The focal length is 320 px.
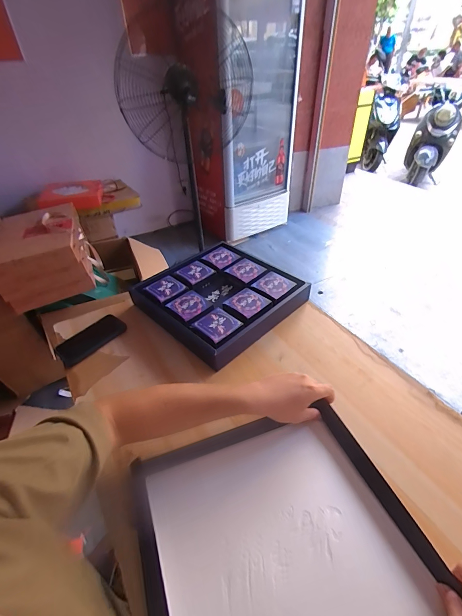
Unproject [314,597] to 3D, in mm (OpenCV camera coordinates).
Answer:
(106, 366, 401)

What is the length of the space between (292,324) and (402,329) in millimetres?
1488

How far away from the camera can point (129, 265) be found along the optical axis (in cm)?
175.9

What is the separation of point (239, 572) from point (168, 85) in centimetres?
187.3

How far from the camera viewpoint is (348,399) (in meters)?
0.619

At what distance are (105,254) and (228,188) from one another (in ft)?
3.771

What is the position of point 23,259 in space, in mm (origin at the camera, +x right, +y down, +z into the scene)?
(-728, -171, 1116)

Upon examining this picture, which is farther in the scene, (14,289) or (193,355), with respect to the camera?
(14,289)

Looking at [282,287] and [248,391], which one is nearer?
[248,391]

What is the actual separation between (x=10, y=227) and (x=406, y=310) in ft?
7.568

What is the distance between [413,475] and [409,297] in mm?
2092

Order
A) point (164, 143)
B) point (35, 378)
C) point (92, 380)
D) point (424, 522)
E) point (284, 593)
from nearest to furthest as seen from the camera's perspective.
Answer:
point (284, 593), point (424, 522), point (92, 380), point (35, 378), point (164, 143)

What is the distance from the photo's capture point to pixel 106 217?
7.009ft

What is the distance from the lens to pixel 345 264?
102.92 inches

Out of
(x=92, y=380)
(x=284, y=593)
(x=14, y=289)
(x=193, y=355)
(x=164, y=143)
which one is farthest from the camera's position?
(x=164, y=143)

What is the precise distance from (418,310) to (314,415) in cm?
197.6

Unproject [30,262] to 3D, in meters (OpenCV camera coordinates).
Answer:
(-0.717, -0.161, 1.136)

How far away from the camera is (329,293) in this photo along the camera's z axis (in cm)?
229.5

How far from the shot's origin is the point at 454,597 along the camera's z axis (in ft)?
1.236

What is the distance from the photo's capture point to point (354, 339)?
0.756 meters

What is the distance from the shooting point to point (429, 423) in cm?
58.2

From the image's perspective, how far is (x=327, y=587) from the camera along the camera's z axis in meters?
0.408

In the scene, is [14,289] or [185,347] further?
[14,289]
